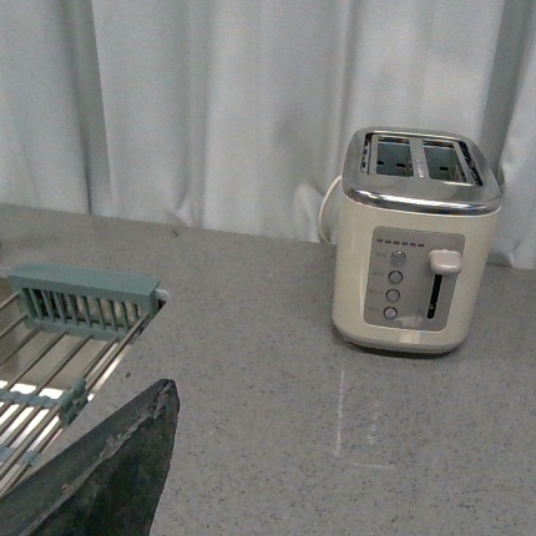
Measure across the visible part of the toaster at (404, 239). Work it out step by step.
Physical size ≈ 14.1 cm
Edge pixels: (338, 235), (489, 246)
Size in pixels = √((489 - 338)² + (246 - 235)²) = 151 px
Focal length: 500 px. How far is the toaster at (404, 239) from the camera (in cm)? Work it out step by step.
Depth = focal length · physical size / size in pixels = 500 · 14.1 / 151 = 46.7 cm
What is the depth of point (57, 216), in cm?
79.2
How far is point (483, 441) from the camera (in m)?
0.450
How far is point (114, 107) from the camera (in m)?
0.684
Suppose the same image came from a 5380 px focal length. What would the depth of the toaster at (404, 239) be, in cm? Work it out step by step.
Depth = focal length · physical size / size in pixels = 5380 · 14.1 / 151 = 502.4 cm
